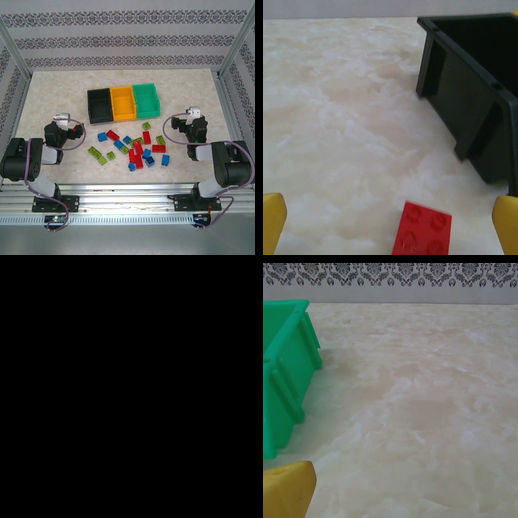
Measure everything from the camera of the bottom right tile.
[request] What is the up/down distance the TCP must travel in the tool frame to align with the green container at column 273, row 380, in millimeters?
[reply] 10 millimeters up
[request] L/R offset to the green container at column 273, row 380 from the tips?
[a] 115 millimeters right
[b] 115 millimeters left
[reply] [b]
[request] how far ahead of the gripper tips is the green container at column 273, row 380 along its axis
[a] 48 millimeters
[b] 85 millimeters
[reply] [b]
